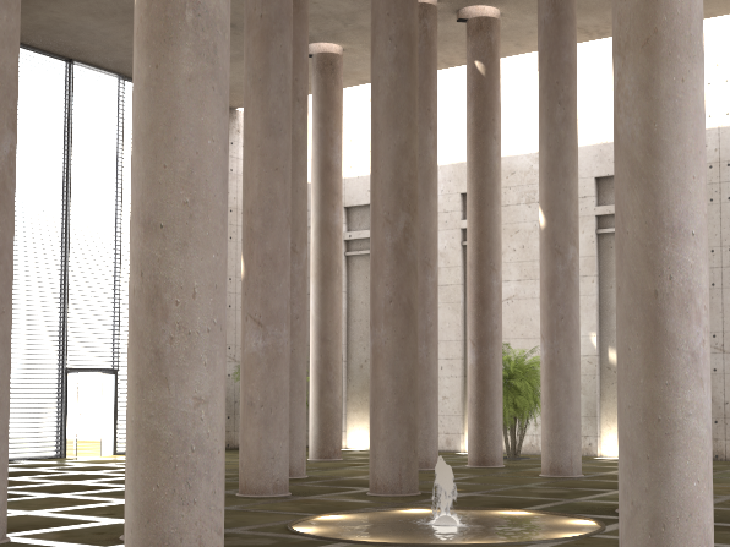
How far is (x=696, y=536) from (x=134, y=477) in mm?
4618

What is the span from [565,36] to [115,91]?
14.1 m

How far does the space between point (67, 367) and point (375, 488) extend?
14.0 metres

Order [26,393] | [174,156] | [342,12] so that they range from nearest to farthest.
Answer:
[174,156] → [342,12] → [26,393]

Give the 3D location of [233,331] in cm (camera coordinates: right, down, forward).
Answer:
(-402, 177, 3356)

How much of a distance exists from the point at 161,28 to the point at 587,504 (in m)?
9.82

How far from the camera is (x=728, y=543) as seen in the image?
37.4 feet

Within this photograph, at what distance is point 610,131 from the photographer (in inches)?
1118

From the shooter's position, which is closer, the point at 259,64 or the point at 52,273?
the point at 259,64

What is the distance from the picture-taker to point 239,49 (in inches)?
1121

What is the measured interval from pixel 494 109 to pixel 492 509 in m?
12.1

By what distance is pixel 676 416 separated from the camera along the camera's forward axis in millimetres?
8857

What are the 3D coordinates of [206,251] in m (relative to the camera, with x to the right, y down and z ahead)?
(-1.29, -0.18, 8.97)

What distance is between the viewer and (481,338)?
2425cm

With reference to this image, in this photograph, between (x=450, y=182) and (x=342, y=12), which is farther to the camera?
(x=450, y=182)

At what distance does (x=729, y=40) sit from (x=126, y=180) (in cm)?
1655

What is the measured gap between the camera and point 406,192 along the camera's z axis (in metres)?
17.8

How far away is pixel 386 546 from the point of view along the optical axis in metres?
11.5

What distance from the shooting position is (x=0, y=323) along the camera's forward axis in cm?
1224

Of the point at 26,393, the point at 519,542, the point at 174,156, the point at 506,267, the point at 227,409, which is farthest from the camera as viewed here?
the point at 227,409

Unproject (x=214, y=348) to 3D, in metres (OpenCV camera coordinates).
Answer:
(-1.22, 0.61, 8.96)

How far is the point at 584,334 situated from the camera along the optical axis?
2829cm

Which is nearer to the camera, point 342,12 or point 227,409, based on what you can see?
point 342,12
